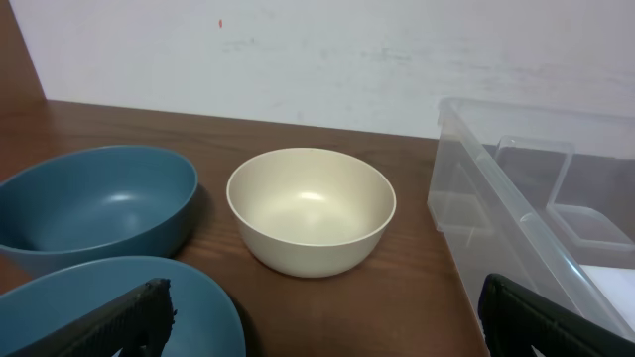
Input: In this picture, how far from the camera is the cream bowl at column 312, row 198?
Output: about 39.0 centimeters
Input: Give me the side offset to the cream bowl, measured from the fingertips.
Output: left: 0.9 centimeters
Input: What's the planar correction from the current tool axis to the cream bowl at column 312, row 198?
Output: left: 0.9 centimeters / down: 12.1 centimeters
